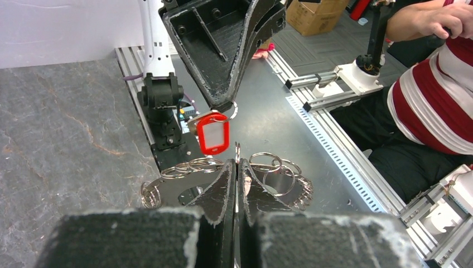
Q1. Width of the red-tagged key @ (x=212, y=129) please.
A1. About 0.8 inches.

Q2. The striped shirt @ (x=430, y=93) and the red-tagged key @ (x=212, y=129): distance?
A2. About 34.4 inches.

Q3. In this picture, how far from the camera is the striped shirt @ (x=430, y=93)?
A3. About 29.9 inches.

